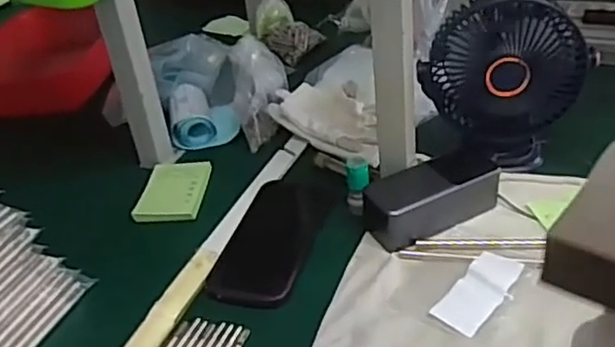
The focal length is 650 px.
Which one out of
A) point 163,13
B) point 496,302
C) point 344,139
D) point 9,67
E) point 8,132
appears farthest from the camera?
point 163,13

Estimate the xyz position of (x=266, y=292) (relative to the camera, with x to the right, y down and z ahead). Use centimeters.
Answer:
(-3.7, 10.7, 58.9)

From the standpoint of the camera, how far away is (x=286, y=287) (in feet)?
1.944

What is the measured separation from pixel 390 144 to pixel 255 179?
17.9 centimetres

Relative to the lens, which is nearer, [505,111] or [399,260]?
[399,260]

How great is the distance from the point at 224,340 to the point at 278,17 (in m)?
0.611

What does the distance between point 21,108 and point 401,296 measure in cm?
73.3

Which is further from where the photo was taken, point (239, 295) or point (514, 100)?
point (514, 100)

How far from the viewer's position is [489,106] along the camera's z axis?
67.9cm

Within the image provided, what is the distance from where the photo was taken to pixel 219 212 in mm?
709

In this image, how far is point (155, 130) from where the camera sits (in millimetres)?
767

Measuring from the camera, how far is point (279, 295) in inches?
23.06

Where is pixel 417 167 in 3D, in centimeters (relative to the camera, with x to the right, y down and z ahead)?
(11.0, -0.6, 65.0)

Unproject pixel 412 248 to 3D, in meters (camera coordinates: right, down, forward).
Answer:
(0.100, 0.071, 0.620)

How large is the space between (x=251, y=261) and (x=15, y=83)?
23.53 inches

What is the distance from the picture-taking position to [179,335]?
1.847ft

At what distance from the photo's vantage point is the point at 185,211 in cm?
70.2

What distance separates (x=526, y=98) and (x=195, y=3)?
2.539 ft

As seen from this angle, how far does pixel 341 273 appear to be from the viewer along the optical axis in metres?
0.599

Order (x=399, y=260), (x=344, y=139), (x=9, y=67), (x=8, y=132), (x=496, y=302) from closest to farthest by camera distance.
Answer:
(x=496, y=302) → (x=399, y=260) → (x=344, y=139) → (x=8, y=132) → (x=9, y=67)

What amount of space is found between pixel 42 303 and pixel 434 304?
0.349 m

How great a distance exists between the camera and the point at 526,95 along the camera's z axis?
66.1cm

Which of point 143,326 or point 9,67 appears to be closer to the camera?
point 143,326
